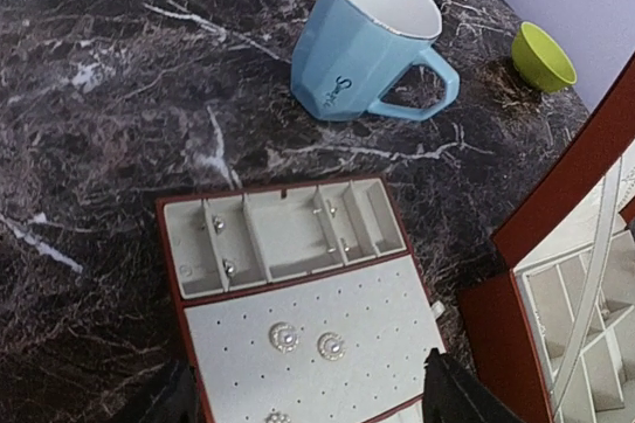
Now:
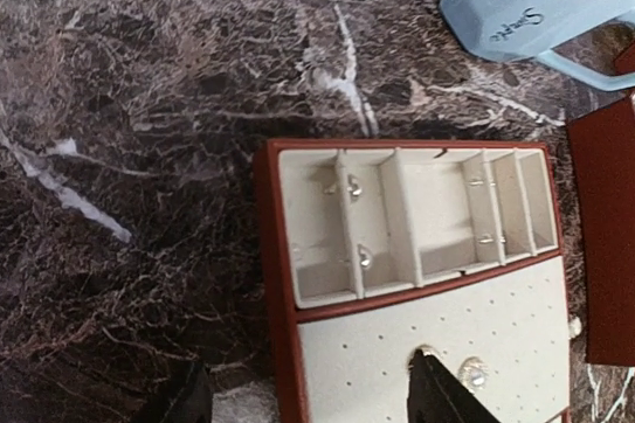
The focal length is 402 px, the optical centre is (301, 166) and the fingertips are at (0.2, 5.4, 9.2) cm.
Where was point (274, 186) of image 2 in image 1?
[162, 227]
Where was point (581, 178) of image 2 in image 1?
[443, 195]
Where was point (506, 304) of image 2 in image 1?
[355, 293]
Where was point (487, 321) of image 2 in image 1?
[338, 306]
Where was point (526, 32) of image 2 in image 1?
[345, 94]
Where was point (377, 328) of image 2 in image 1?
[241, 311]
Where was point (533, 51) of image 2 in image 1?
[360, 107]
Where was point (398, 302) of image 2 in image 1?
[254, 293]
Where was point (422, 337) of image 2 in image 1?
[279, 317]
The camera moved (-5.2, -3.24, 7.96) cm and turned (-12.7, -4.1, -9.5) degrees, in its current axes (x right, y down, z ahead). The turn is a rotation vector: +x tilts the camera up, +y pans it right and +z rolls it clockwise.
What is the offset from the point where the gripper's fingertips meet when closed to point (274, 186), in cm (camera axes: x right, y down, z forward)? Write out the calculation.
In image 1: (162, 227)
Lens distortion: too large to triangulate
Depth ≈ 13.2 cm
Right of the camera = (x - centre x) × depth / focal length = (274 - 301) × 13.2 / 402 = -0.9 cm
Down from the camera = (y - centre y) × depth / focal length = (186 - 166) × 13.2 / 402 = 0.7 cm
Offset = (right, down, depth) - fingertips = (-0.9, 0.7, 13.2) - (0.2, 5.4, 9.2) = (-1.1, -4.7, 4.0) cm
Would the fingertips close on that exact spot? no
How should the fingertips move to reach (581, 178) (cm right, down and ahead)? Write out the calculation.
In image 1: (443, 195)
Lens distortion: too large to triangulate
Depth ≈ 22.6 cm
Right of the camera ≈ 19.0 cm
Down from the camera ≈ 0.8 cm
Offset = (right, down, depth) - fingertips = (19.0, 0.8, 22.6) - (0.2, 5.4, 9.2) = (18.8, -4.6, 13.4) cm
Would the fingertips close on that exact spot? no
